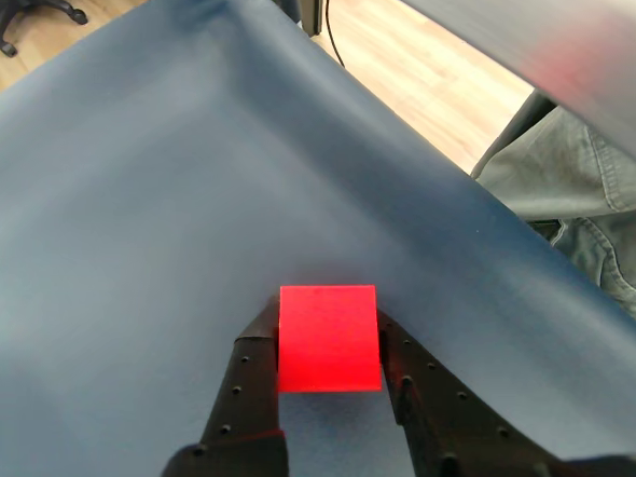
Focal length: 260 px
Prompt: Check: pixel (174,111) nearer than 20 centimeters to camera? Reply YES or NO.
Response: YES

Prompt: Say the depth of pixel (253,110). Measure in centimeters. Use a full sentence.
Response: Pixel (253,110) sits 15.9 centimeters from the camera.

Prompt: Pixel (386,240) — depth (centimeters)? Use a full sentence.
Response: Along the camera's viewing axis, pixel (386,240) is 14.0 centimeters out.

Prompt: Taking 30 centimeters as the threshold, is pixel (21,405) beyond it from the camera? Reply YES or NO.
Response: NO

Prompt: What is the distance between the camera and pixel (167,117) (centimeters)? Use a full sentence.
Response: In this image, the depth of pixel (167,117) is roughly 15.7 centimeters.

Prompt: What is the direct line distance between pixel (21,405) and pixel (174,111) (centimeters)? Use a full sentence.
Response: The distance from pixel (21,405) to pixel (174,111) is 16.8 centimeters.

